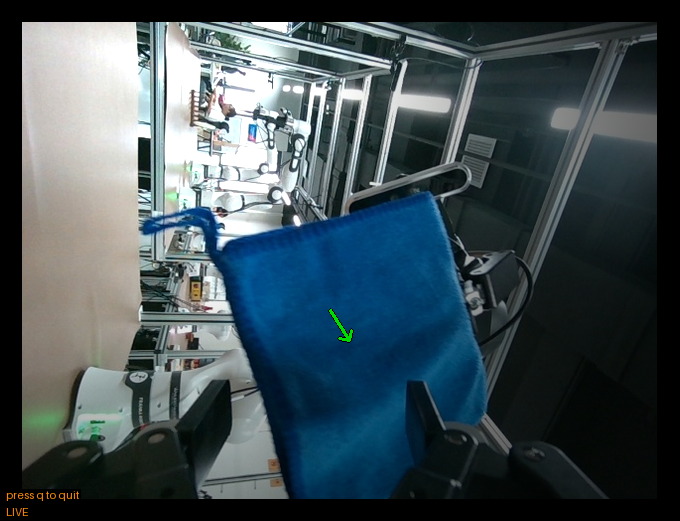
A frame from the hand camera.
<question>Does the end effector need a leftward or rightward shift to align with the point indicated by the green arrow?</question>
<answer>right</answer>
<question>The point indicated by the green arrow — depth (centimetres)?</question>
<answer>15.8</answer>
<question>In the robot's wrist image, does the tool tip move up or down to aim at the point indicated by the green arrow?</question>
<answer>up</answer>
